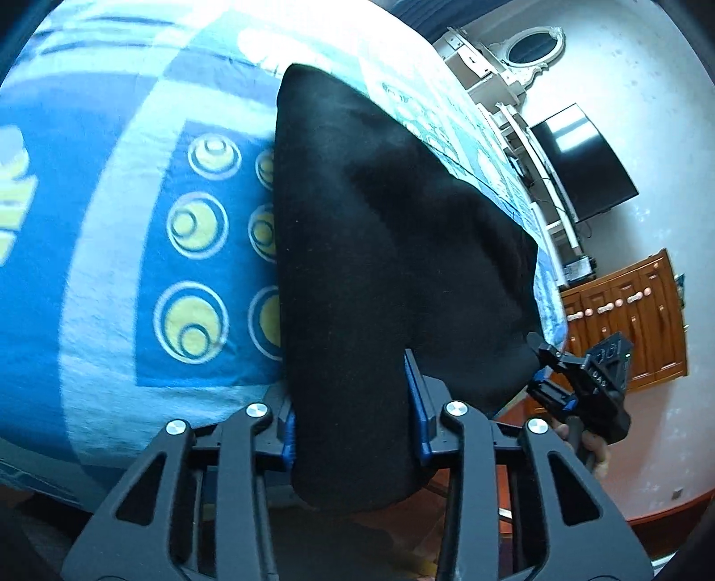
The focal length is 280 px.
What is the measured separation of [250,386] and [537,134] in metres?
2.26

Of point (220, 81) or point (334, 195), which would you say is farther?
point (220, 81)

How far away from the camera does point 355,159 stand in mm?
145

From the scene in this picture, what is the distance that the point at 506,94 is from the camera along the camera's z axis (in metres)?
1.62

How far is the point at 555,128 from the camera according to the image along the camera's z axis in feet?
4.40

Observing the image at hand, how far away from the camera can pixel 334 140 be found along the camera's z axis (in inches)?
5.62

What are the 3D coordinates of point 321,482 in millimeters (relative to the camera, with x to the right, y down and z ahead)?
(-13, 69, 79)

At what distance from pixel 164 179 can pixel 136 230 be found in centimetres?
3.4

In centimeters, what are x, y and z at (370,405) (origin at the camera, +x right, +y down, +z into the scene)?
(0.4, 4.2, 9.1)

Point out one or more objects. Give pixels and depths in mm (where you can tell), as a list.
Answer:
- black pants [380,250]: 127 mm
- bed [112,277]

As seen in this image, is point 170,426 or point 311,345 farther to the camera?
point 311,345

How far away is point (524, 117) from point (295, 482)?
2678mm

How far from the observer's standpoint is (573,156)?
124.5 cm

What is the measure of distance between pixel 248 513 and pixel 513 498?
0.227 ft

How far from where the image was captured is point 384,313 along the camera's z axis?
11.4cm

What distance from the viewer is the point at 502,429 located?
7.2 centimetres

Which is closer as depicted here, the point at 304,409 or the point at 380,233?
the point at 304,409

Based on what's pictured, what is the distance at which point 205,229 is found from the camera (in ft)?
0.40
